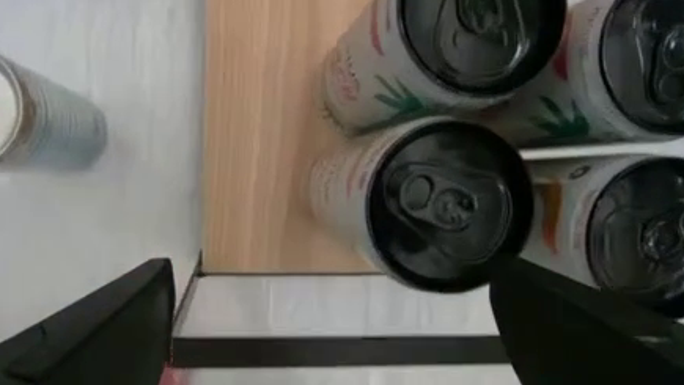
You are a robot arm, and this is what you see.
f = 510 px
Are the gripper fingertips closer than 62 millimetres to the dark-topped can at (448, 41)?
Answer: No.
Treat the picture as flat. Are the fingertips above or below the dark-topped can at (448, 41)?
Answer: Below.
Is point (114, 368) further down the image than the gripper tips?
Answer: Yes.
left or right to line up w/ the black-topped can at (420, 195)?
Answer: right
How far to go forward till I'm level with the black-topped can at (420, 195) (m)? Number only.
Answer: 0.053
